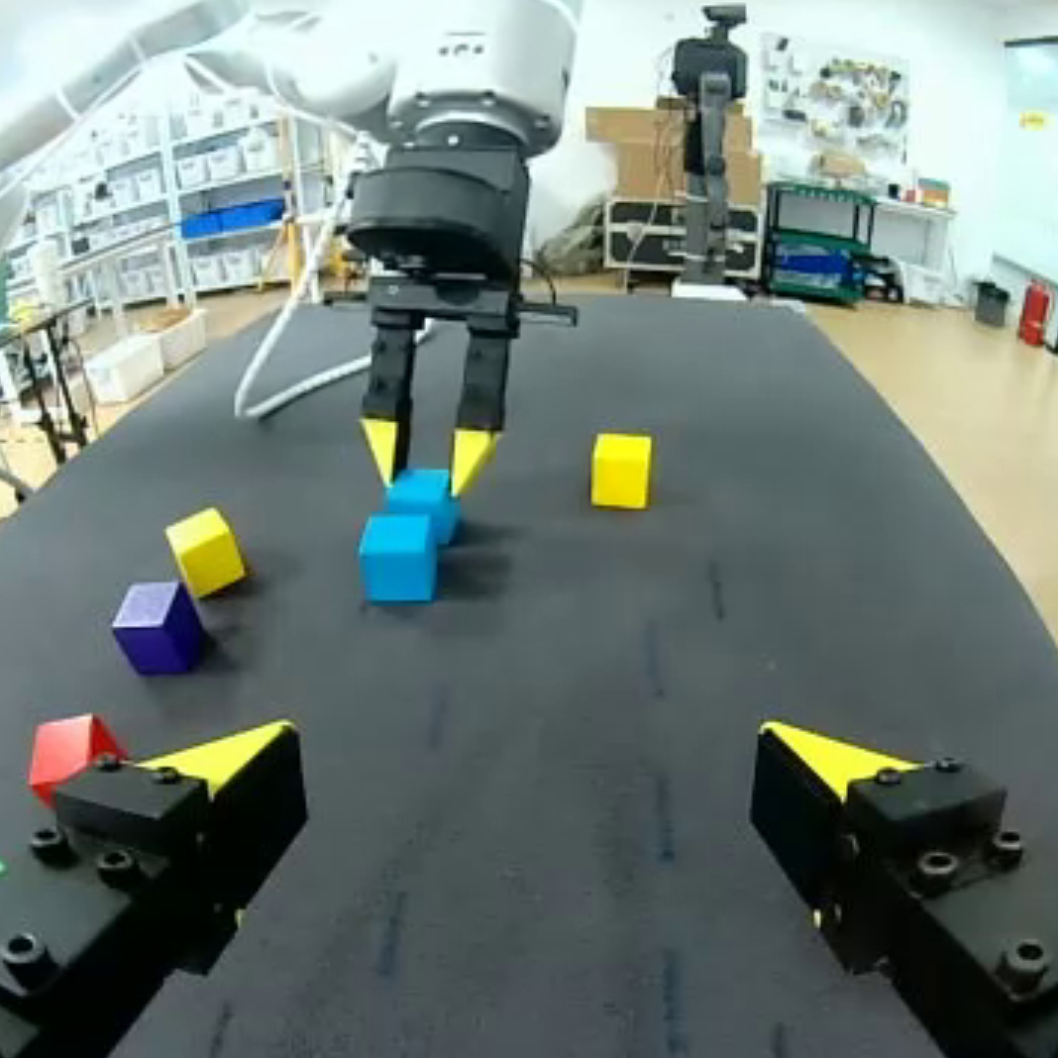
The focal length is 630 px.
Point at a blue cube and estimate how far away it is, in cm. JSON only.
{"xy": [396, 548], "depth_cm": 27.1}
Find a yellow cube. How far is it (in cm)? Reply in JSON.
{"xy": [206, 548], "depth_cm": 27.7}
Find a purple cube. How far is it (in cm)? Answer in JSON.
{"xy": [158, 625], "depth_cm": 22.4}
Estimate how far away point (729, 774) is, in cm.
20.3
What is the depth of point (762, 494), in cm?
35.6
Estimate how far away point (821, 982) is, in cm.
13.4
